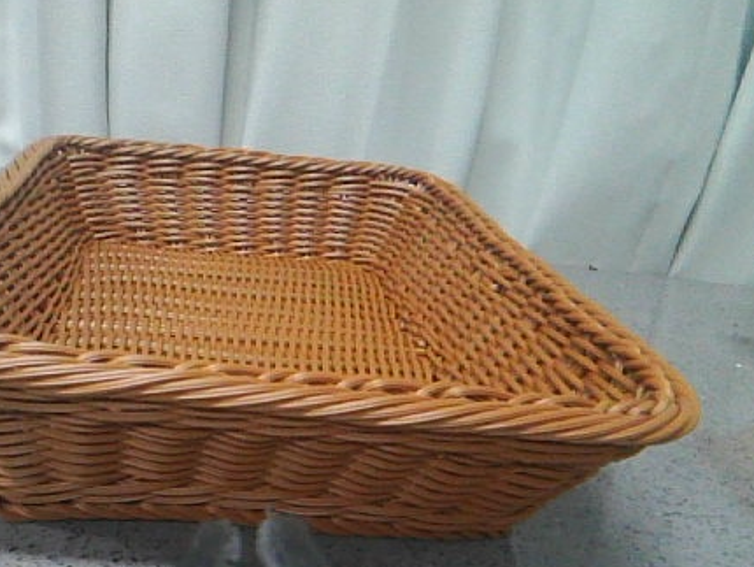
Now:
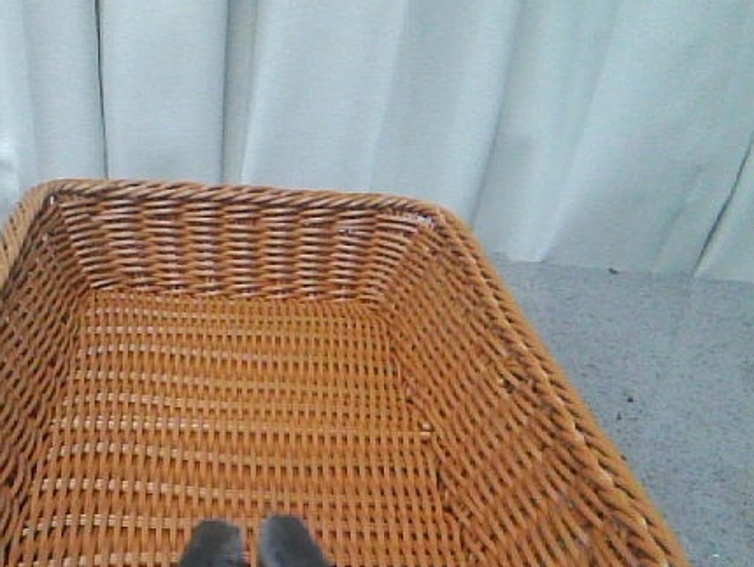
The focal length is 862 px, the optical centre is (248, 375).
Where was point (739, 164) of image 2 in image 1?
[706, 164]
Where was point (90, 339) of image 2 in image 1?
[93, 273]
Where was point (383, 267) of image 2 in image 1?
[375, 231]
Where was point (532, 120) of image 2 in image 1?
[512, 122]
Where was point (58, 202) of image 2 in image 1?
[66, 154]
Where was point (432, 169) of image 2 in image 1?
[419, 164]
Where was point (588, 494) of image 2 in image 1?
[583, 345]
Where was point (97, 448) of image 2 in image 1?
[102, 341]
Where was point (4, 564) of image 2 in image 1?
hidden
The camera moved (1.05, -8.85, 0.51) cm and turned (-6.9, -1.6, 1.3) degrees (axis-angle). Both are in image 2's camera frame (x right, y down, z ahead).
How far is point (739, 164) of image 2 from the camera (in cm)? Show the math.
In image 1: (706, 164)
Lens distortion: small
With the camera's turn undone = (706, 164) rotated by (6.9, 1.6, -1.3) degrees = (750, 34)
Parallax in y = 34 − 164 = -130 px
Pixels from centre = 34 − 375 = -341 px
Depth = (focal length × move down − pixels from centre × move ahead) ÷ parallax = (862 × (-8.85) − (-341) × 0.51) ÷ (-130) = (-7628.7 − (-173.91)) ÷ (-130) = -7454.79 ÷ (-130) = 57.3 cm
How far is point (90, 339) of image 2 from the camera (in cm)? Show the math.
In image 1: (93, 273)
Lens distortion: small
With the camera's turn undone = (93, 273) rotated by (6.9, 1.6, -1.3) degrees = (111, 170)
Parallax in y = 170 − 339 = -169 px
Pixels from centre = 170 − 375 = -205 px
Depth = (focal length × move down − pixels from centre × move ahead) ÷ parallax = (862 × (-8.85) − (-205) × 0.51) ÷ (-169) = (-7628.7 − (-104.55)) ÷ (-169) = -7524.15 ÷ (-169) = 44.5 cm
